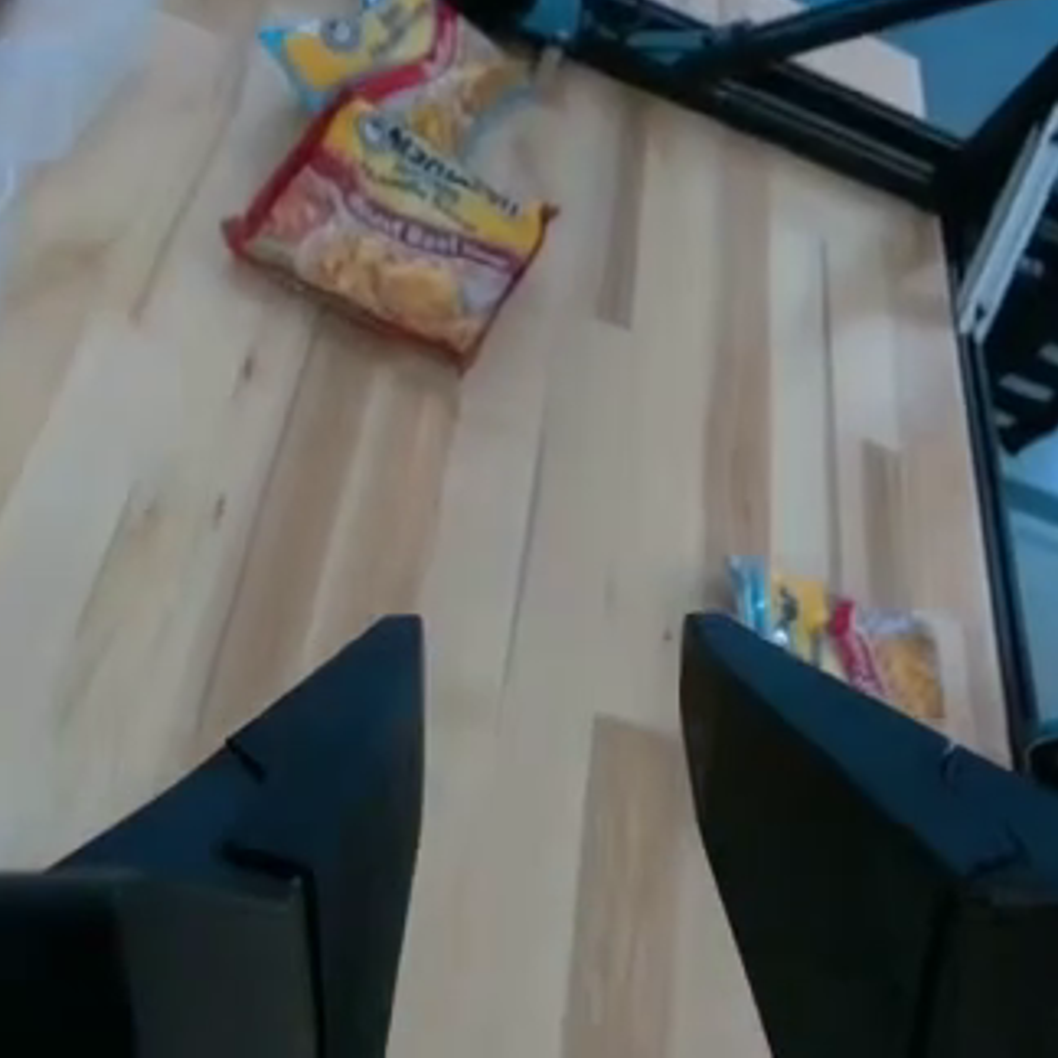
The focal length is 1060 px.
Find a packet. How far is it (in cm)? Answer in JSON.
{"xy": [383, 226], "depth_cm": 52.4}
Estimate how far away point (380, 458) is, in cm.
50.0
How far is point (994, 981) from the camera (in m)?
0.055
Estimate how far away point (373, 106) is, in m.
0.555
